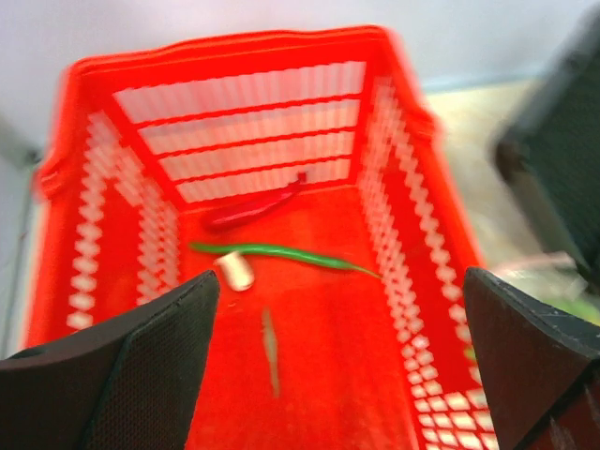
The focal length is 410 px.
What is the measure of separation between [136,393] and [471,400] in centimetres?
28.8

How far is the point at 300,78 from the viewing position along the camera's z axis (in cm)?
44.0

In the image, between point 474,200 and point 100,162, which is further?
point 474,200

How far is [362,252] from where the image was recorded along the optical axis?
54.0 cm

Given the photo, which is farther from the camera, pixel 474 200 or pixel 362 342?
pixel 474 200

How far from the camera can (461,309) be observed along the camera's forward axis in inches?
11.75

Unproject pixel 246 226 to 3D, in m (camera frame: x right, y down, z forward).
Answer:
(-0.073, 0.002, 0.577)

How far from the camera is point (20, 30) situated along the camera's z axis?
536 millimetres

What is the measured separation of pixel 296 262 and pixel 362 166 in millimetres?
154

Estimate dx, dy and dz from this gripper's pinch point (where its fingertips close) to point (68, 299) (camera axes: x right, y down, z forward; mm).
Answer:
(-187, 36, 171)

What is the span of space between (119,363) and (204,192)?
1.636ft

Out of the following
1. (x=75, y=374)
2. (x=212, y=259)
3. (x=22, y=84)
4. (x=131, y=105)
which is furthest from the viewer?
(x=22, y=84)

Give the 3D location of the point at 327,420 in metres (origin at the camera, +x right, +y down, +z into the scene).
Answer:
(0.032, 0.218, 0.450)

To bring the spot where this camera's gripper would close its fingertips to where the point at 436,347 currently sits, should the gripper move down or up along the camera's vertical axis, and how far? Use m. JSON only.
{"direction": "down", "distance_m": 0.091}

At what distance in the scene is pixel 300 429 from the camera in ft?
1.469

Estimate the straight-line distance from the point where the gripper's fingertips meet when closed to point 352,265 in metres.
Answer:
0.382

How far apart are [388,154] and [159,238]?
0.947ft

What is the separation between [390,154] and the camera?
1.350 feet

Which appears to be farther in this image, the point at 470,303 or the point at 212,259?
the point at 212,259

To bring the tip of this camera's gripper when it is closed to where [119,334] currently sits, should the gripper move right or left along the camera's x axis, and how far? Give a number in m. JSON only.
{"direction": "left", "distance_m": 0.055}

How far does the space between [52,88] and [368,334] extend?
557 millimetres

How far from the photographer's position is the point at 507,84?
68.4 cm

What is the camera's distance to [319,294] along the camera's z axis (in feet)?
1.702

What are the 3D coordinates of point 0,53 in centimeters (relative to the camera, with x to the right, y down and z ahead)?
(-38.2, -22.0, 55.9)

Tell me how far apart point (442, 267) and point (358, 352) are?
20.1 centimetres

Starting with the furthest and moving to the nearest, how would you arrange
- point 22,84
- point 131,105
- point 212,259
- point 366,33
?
1. point 22,84
2. point 212,259
3. point 131,105
4. point 366,33

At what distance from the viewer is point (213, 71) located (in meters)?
0.419
